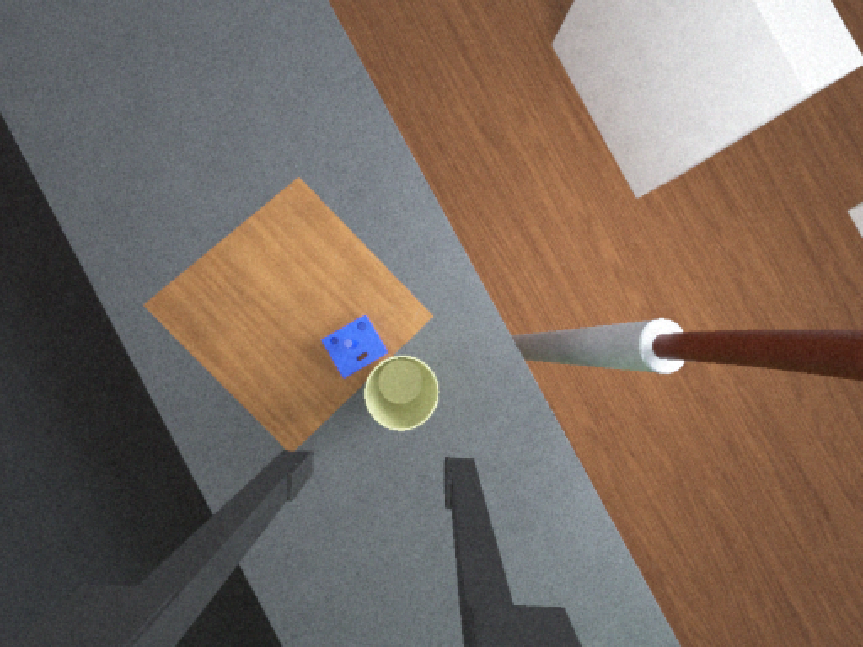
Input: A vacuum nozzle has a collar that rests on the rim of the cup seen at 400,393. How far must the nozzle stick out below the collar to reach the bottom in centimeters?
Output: 12.4
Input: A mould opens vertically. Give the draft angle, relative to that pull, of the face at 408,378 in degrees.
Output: 89
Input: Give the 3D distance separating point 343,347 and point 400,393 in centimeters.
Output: 11.1
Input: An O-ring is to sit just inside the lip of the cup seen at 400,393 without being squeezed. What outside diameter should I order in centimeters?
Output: 8.2
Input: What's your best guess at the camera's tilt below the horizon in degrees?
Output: 82
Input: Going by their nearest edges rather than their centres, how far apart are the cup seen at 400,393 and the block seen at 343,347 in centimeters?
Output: 1.1
